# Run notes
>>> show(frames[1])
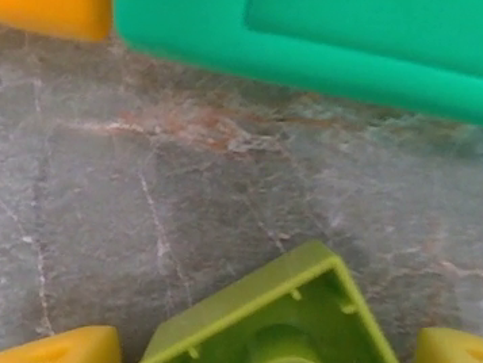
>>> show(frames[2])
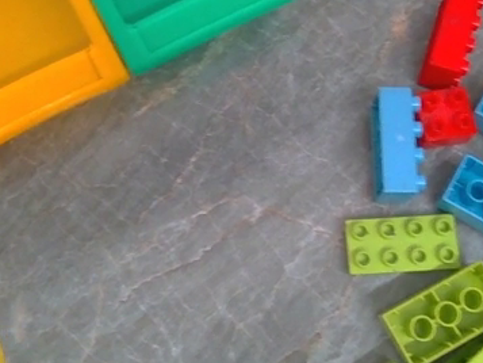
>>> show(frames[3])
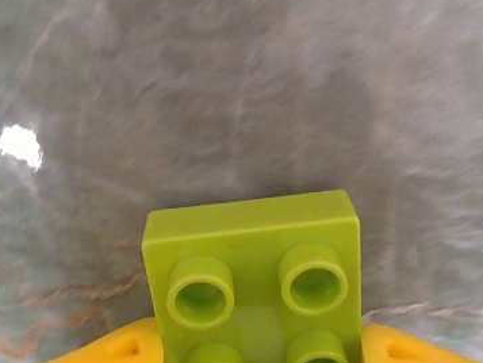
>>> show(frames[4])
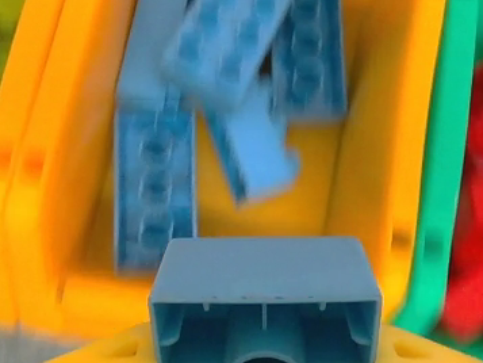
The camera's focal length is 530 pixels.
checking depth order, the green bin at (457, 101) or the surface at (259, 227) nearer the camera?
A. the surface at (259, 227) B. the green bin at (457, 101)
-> B
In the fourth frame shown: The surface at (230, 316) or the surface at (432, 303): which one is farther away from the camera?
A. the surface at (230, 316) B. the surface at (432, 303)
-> B
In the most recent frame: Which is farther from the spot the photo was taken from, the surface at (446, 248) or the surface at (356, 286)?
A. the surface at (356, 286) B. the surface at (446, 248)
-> B
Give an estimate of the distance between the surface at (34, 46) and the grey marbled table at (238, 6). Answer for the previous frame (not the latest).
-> 0.03 m
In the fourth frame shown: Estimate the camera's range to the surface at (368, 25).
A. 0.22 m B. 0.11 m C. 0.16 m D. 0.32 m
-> A
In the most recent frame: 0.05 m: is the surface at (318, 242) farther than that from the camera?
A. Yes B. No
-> A
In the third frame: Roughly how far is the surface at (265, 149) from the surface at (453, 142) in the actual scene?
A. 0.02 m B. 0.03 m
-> B
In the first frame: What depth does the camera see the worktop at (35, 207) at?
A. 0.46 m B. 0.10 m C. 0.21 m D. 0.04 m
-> B
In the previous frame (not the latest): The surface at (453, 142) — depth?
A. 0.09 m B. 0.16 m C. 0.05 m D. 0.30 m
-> A
